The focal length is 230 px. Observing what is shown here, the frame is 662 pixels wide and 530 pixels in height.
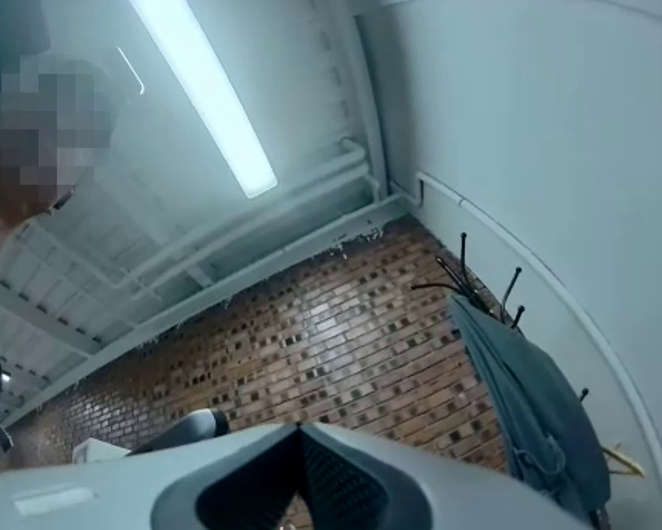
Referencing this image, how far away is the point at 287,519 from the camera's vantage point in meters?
0.65

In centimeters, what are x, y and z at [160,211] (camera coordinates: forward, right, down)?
(147.8, -123.7, -44.5)

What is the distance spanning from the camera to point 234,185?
5.318ft

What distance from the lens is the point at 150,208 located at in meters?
1.35

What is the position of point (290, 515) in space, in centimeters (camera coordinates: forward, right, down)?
(66.4, -14.5, 110.0)

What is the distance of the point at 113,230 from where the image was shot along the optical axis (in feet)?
4.49

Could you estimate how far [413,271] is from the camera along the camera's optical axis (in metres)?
1.43

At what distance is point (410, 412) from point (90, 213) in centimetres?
241.2

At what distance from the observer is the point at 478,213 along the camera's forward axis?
1082mm

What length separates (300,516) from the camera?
652 mm

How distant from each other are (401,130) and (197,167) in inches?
52.55

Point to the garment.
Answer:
(545,412)

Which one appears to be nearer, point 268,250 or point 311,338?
point 311,338

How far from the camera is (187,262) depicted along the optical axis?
152.1 cm

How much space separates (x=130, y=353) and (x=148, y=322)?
420mm

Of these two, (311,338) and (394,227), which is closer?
(311,338)

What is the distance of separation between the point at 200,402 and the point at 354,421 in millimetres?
964
